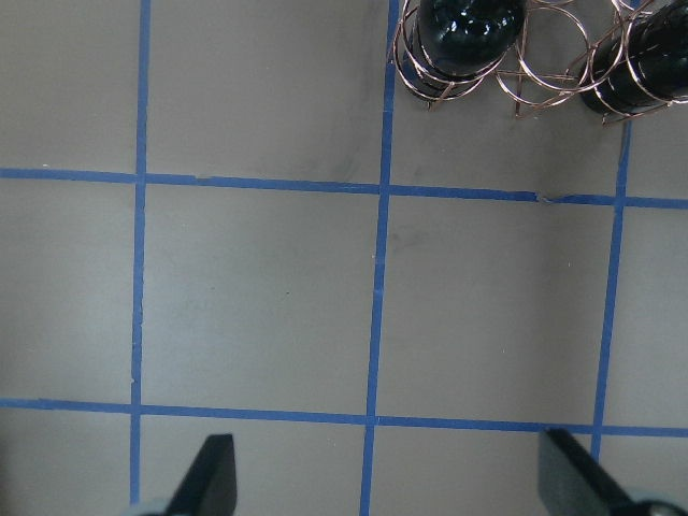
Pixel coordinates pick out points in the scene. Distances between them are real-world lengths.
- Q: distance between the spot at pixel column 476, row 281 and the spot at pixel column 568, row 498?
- 15.3 inches
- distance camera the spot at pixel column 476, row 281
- 19.9 inches
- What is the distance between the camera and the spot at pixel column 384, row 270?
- 19.9 inches
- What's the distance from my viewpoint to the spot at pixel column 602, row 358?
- 20.2 inches
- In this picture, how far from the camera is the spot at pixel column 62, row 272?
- 19.9 inches
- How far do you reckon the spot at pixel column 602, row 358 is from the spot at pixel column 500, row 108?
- 10.9 inches
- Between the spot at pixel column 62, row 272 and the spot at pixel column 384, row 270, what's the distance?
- 12.9 inches
